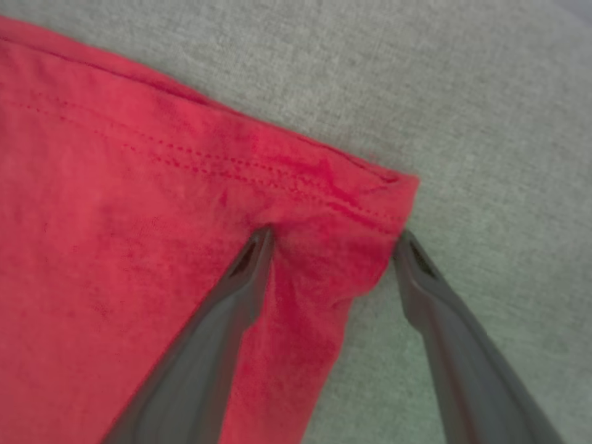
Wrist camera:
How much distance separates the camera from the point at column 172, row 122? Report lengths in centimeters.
about 9.8 cm
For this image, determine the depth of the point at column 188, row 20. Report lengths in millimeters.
about 100 mm
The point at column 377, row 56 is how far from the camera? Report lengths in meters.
about 0.096 m
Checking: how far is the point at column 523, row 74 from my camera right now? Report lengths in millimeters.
about 90 mm
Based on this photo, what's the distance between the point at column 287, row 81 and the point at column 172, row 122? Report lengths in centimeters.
about 3.9 cm
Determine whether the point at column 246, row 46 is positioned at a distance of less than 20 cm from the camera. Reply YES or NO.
YES
